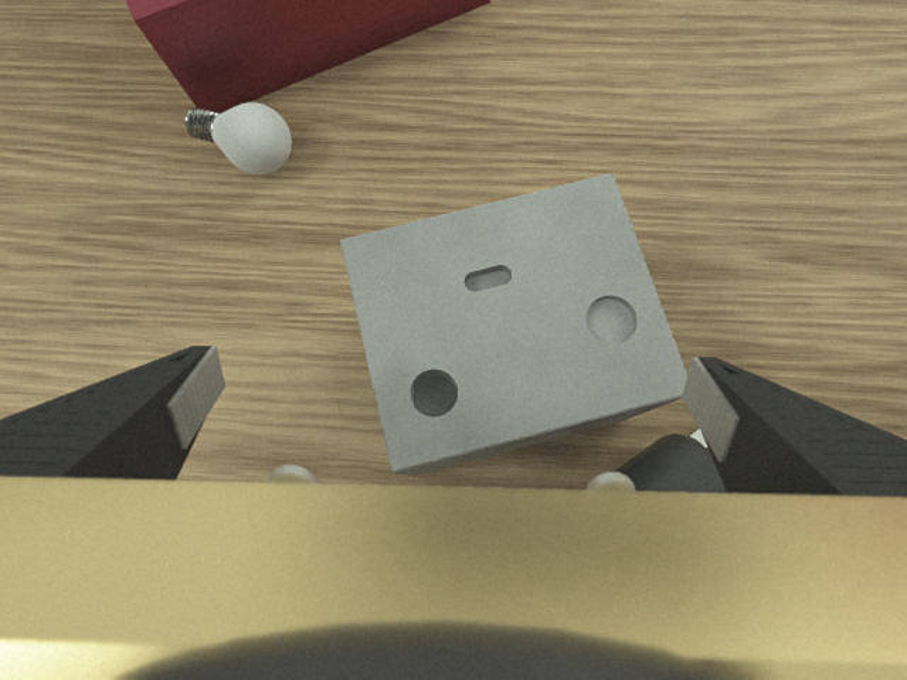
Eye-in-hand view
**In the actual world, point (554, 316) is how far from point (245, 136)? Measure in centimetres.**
14.1 cm

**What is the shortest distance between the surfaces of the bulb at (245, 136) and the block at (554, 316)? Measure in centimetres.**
6.9 cm

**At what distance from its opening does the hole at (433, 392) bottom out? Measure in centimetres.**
0.9 cm

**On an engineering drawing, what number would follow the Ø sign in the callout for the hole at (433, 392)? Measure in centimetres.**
1.3 cm

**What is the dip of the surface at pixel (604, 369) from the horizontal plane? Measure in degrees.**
0 deg

